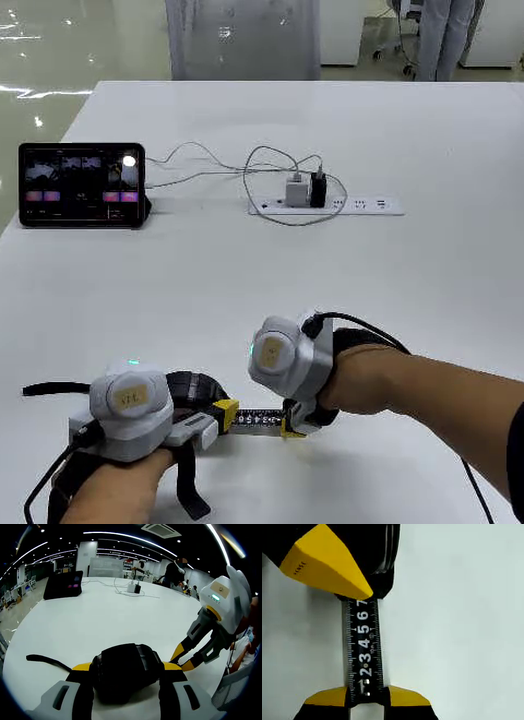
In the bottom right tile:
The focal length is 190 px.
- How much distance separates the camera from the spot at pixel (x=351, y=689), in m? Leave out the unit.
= 0.110
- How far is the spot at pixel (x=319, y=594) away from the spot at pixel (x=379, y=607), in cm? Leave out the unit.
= 5.1
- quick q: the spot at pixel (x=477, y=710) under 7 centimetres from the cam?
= no
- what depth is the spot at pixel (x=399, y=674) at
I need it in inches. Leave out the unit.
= 5.5
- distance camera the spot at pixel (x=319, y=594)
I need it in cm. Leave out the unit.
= 14.3
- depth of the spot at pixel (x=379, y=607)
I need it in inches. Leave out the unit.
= 5.8
